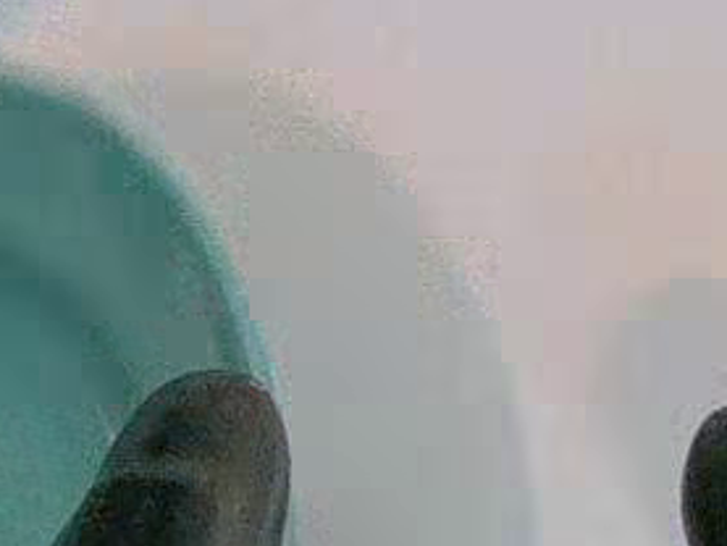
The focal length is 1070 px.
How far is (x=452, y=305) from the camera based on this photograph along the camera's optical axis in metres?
0.155

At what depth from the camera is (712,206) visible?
0.475 ft

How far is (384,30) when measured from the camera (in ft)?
0.608

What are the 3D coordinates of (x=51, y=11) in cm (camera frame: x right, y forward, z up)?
(-6.6, 23.1, 5.5)

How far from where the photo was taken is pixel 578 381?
140mm

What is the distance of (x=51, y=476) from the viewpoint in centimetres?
15.4

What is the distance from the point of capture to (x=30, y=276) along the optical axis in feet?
0.561

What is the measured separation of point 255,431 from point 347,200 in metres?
0.087

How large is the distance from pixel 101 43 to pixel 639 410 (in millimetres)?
135

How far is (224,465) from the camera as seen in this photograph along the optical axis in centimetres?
8.1

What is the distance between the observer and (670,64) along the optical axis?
15.9cm

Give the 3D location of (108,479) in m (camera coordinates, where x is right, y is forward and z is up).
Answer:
(-0.020, 0.082, -0.016)

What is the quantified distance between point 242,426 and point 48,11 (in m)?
0.167

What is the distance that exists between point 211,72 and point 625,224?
0.283ft

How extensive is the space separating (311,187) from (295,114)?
0.60 inches

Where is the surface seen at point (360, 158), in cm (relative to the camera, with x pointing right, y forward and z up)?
(0.0, 17.6, 1.8)

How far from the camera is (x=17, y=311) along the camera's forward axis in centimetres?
17.1
